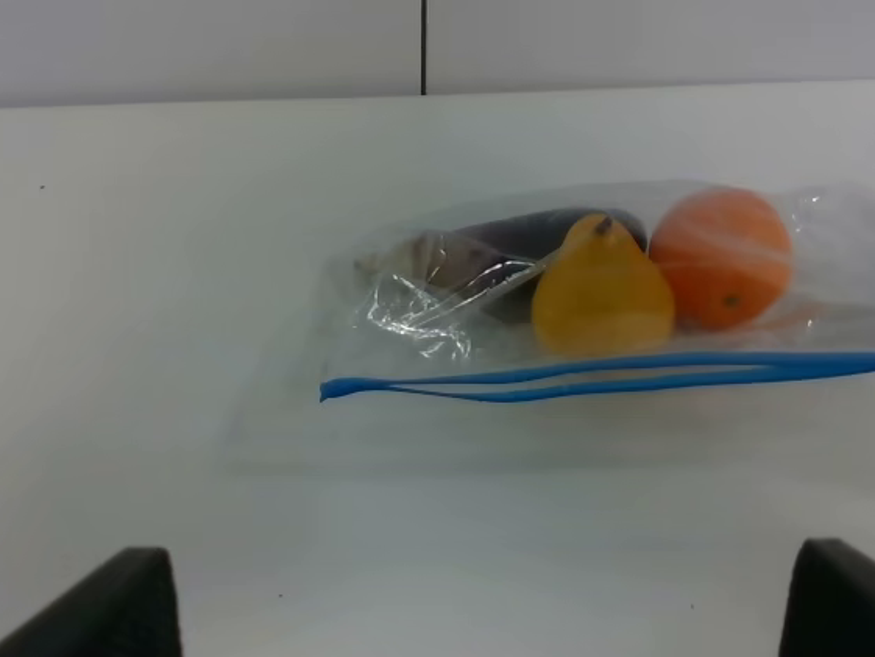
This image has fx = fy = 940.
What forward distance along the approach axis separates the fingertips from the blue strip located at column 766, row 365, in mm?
376 millimeters.

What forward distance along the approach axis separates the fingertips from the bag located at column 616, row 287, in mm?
355 millimeters.

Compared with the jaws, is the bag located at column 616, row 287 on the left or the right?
Right.

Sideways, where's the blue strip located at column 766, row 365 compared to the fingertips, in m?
Right 0.165 meters.

